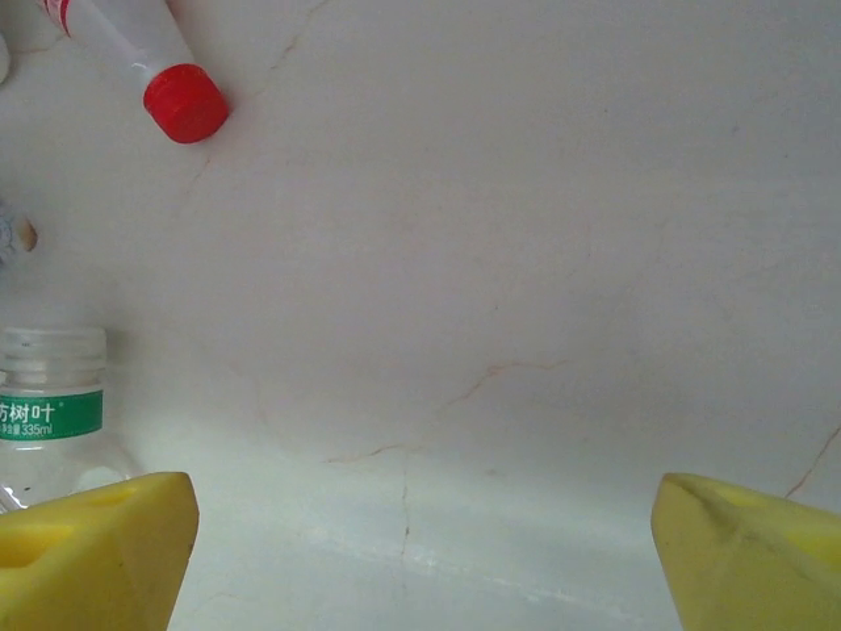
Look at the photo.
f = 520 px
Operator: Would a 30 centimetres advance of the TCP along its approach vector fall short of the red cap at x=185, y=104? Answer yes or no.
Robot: No.
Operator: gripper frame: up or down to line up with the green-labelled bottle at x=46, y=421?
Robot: It's down.
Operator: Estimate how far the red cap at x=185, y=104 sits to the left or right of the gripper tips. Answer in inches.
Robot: Approximately 3.9 inches left.
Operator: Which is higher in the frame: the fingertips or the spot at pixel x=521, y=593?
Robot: In the frame, the fingertips appear higher than the spot at pixel x=521, y=593.
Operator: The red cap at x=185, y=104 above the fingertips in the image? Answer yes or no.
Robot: Yes.
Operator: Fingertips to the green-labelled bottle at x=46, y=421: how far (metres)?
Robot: Distance is 0.202 metres.
